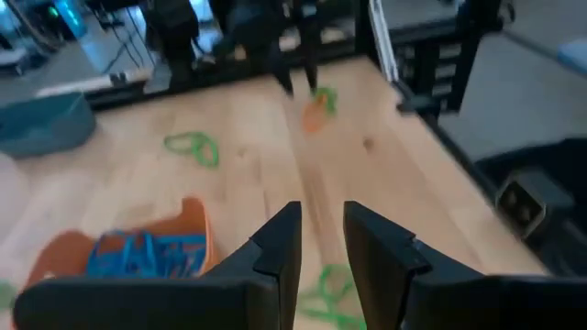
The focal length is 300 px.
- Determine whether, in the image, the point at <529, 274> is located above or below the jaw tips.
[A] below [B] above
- A
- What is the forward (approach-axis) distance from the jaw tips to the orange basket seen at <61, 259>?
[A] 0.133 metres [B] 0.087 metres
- A
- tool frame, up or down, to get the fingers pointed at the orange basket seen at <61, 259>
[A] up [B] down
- B
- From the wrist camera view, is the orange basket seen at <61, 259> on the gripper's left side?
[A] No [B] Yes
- B
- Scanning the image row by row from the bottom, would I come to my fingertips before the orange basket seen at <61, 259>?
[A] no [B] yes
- A
